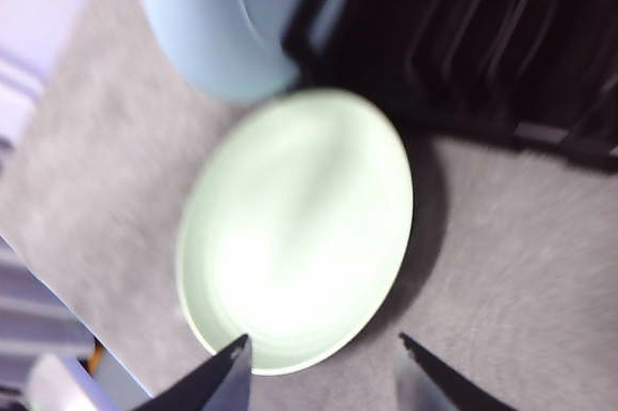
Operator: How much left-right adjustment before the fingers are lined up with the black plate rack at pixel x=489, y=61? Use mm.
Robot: 77 mm right
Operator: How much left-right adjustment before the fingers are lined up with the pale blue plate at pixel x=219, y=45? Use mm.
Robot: 61 mm left
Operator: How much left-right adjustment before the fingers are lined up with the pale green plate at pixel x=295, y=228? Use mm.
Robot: 21 mm left
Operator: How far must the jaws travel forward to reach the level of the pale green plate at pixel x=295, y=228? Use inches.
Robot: 8.7 in
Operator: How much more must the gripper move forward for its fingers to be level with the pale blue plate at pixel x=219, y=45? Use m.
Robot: 0.198 m
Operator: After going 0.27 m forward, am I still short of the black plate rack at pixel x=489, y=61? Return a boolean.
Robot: false
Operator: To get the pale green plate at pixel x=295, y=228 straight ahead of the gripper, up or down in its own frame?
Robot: down
